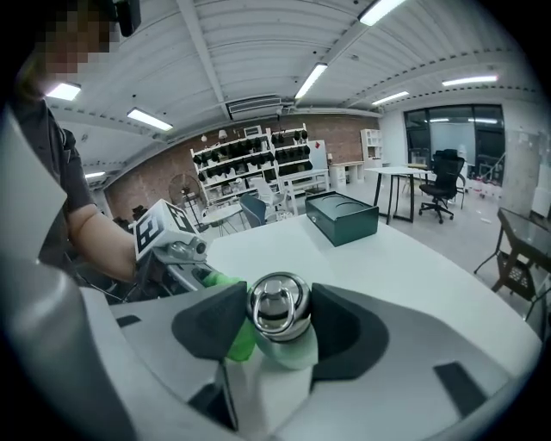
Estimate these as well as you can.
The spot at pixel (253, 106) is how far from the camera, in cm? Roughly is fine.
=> From the viewpoint of this photo, the spot at pixel (253, 106) is 250cm away.
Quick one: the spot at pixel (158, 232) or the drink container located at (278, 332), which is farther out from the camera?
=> As for the drink container located at (278, 332) and the spot at pixel (158, 232), the farther away is the spot at pixel (158, 232).
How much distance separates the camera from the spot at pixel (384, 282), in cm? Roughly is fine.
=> The range from the camera to the spot at pixel (384, 282) is 19cm.
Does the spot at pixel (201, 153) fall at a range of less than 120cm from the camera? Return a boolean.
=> False
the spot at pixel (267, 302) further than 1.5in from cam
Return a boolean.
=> True
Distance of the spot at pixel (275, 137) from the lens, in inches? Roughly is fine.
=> In camera coordinates, the spot at pixel (275, 137) has a depth of 116in.
